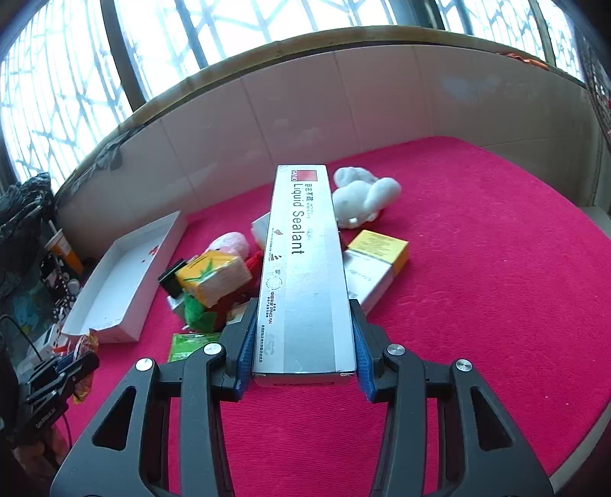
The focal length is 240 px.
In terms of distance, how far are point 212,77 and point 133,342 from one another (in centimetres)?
52.1

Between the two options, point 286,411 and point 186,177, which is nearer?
point 286,411

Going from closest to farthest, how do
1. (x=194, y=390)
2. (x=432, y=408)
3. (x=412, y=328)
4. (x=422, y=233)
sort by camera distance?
1. (x=194, y=390)
2. (x=432, y=408)
3. (x=412, y=328)
4. (x=422, y=233)

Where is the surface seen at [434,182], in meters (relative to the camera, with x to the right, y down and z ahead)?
(0.205, -0.105, 0.315)

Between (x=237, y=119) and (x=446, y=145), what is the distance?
0.451m

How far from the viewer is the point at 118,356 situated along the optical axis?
0.236 metres

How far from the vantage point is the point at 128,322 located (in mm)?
245

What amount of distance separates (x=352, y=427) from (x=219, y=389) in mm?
116

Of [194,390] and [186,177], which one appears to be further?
[186,177]

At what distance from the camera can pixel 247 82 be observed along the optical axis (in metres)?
0.373

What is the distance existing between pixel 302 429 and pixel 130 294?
1.235 ft

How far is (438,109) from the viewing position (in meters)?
0.423

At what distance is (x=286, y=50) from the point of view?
366 millimetres

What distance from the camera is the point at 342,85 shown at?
393mm

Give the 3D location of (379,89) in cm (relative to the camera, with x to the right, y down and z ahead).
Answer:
(16.4, -34.5, 40.0)

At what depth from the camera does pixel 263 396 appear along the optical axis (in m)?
0.163

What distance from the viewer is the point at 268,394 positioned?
0.539 feet

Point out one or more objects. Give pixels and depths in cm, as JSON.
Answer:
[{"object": "long grey Liquid Sealant box", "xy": [301, 267], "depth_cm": 11.9}, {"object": "white plush toy", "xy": [363, 198], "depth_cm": 26.5}]
